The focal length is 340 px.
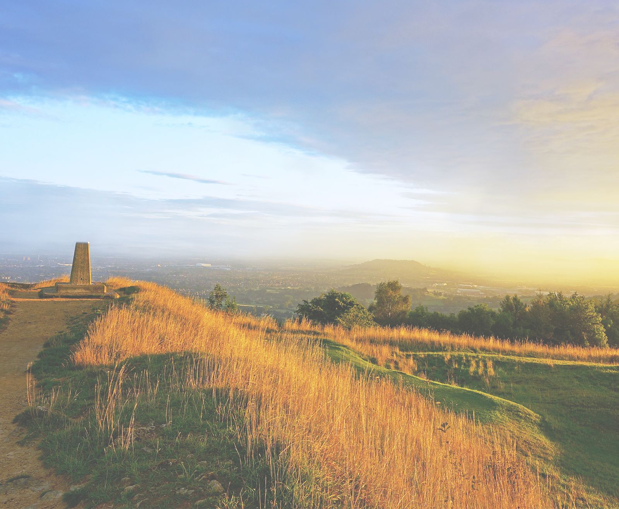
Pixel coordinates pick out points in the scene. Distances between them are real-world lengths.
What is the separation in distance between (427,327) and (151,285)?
57.1ft

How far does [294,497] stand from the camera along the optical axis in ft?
11.1

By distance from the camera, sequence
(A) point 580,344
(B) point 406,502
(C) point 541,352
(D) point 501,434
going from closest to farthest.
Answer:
(B) point 406,502, (D) point 501,434, (C) point 541,352, (A) point 580,344

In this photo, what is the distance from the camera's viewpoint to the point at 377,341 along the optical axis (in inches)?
636

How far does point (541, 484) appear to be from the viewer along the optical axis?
543cm

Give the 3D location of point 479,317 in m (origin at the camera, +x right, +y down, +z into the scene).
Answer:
(10.72, 3.95, 21.66)

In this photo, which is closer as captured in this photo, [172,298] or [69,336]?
[69,336]

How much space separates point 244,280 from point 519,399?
59832 millimetres

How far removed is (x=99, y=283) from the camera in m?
17.3

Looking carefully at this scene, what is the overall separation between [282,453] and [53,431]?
326cm

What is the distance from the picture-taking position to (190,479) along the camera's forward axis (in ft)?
12.0

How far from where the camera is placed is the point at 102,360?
723 cm

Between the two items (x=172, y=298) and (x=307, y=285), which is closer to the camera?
(x=172, y=298)

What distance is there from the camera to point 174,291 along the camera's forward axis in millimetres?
19719

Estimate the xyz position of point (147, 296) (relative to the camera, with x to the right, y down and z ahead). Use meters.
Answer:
(-7.10, 1.84, 15.02)

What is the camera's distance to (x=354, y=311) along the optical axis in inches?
795

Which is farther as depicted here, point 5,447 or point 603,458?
point 603,458

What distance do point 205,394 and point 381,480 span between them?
3.11 m

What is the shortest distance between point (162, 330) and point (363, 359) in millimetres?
7035

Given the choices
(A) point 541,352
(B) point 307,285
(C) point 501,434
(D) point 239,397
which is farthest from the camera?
(B) point 307,285

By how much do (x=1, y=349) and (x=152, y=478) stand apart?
7596 millimetres

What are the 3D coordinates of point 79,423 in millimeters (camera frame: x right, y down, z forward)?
(-3234, 2373, 4824)

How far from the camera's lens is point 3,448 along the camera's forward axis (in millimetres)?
4312
